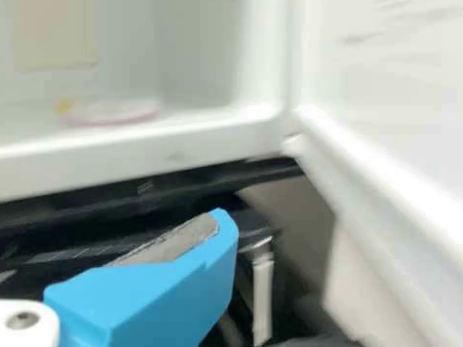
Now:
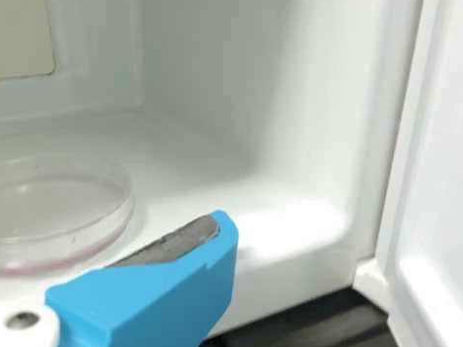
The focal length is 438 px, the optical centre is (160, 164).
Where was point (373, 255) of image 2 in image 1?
[292, 134]
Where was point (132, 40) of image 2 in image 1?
[149, 42]
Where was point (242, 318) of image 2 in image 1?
[218, 157]
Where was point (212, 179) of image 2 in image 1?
[202, 109]
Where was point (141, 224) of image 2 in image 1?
[161, 120]
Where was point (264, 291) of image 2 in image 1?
[229, 142]
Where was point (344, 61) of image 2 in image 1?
[268, 21]
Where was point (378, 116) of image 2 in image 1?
[285, 46]
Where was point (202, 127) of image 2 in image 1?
[197, 90]
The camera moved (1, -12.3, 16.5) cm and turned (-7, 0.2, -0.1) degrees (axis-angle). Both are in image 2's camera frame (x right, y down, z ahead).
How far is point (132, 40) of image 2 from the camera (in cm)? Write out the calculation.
Same point in image 1: (149, 42)
Lens distortion: small
With the camera's turn undone = (149, 42) rotated by (7, -0.2, 0.1) degrees = (147, -18)
Parallax in y = -18 − 40 = -58 px
Pixels from centre = -18 − 164 = -182 px
Depth = (focal length × move down − pixels from centre × move ahead) ÷ parallax = (438 × (-12.3) − (-182) × 16.5) ÷ (-58) = (-5387.4 − (-3003)) ÷ (-58) = -2384.4 ÷ (-58) = 41.1 cm
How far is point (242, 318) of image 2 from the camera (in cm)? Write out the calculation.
Same point in image 1: (218, 157)
Lens distortion: small
With the camera's turn undone = (218, 157) rotated by (7, -0.2, 0.1) degrees = (217, 103)
Parallax in y = 103 − 318 = -215 px
Pixels from centre = 103 − 164 = -61 px
Depth = (focal length × move down − pixels from centre × move ahead) ÷ parallax = (438 × (-12.3) − (-61) × 16.5) ÷ (-215) = (-5387.4 − (-1006.5)) ÷ (-215) = -4380.9 ÷ (-215) = 20.4 cm
